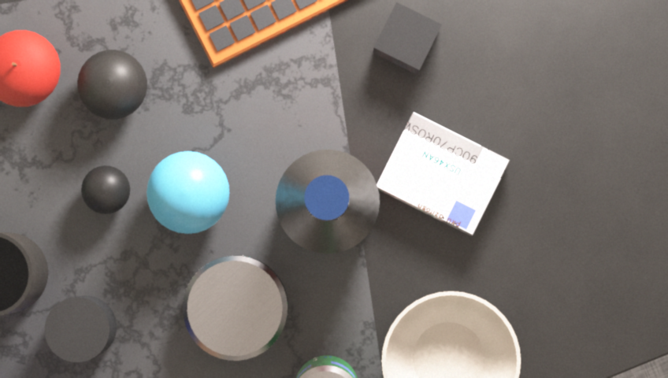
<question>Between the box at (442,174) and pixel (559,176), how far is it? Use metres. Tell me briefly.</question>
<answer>Looks like 0.10 m.</answer>
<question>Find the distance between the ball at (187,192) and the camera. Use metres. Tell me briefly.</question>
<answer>1.47 m from the camera.</answer>
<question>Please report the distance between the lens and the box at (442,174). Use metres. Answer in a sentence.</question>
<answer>It's 1.51 m away.</answer>
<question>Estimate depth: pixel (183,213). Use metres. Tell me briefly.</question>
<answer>Depth: 1.47 m.</answer>
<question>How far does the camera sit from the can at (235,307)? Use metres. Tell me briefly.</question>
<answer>Estimated at 1.50 m.</answer>
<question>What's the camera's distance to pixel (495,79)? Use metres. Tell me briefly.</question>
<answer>1.54 m, roughly.</answer>
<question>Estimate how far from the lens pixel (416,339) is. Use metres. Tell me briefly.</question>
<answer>Roughly 1.53 m from the viewpoint.</answer>
